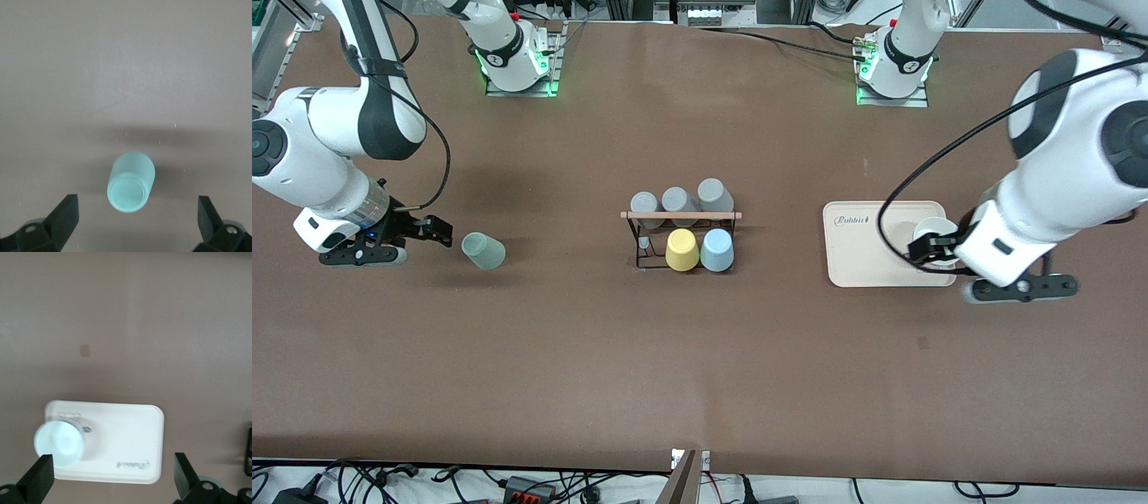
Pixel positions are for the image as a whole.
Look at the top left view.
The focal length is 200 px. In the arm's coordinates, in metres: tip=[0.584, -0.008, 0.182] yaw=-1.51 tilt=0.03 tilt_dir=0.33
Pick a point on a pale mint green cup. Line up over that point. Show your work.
Pale mint green cup: pixel (130, 181)
Going straight down, the gripper lands at: (147, 152)
Gap right in the image ≈ -0.019 m
Gap up in the image ≈ -0.020 m
Image right, in the arm's axes = (cos(yaw), sin(yaw)) = (cos(-1.51), sin(-1.51)) = (0.061, -0.998)
Image up, in the arm's axes = (-sin(yaw), cos(yaw)) = (0.998, 0.061)
Move = gap right * image right + gap up * image up = -0.019 * (0.061, -0.998) + (-0.020) * (0.998, 0.061) = (-0.021, 0.018) m
New position = tip + move = (0.584, -0.008) + (-0.021, 0.018) = (0.563, 0.010) m
Distance to move = sqrt((-0.021)^2 + 0.018^2) = 0.028 m
Lined up already (within 0.02 m)? 0.028 >= 0.02, so no
